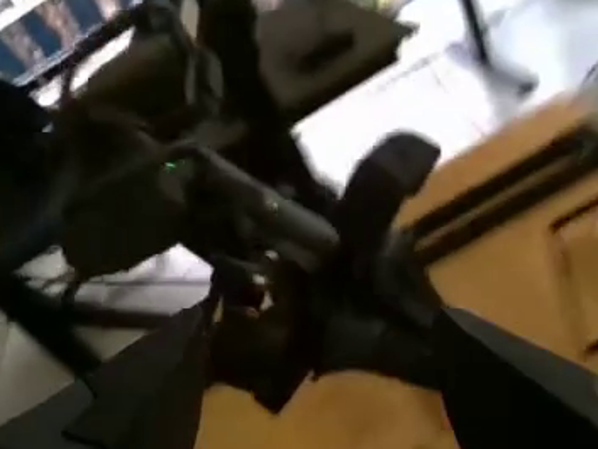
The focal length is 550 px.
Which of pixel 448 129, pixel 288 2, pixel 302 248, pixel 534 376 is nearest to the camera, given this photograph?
pixel 534 376

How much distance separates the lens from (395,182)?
255 mm

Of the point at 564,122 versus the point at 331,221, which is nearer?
the point at 331,221

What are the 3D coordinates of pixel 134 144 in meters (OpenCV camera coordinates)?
(-0.074, -0.036, 0.243)

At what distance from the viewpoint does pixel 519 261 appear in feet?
2.22

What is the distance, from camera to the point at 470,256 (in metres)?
0.72

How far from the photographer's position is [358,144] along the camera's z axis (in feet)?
8.93

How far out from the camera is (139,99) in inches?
9.84

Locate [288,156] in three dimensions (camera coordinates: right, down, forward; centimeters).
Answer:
(-0.6, -3.8, 30.8)

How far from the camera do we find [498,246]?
70.8 cm

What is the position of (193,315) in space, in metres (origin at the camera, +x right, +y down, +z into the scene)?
(-0.019, 0.017, 0.098)

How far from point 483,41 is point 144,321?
254.2 cm

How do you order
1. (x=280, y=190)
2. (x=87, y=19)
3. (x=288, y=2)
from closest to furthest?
(x=280, y=190) < (x=288, y=2) < (x=87, y=19)

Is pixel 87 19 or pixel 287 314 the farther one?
pixel 87 19

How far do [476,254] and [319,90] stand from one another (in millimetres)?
443

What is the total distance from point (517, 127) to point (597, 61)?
1.83 m

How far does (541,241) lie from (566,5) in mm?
2614

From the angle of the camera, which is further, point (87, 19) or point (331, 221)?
point (87, 19)

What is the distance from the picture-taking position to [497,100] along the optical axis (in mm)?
2476

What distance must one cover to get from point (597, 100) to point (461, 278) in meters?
1.83

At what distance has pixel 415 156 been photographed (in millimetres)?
261

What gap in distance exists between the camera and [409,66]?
3080 mm

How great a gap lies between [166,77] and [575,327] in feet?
1.68
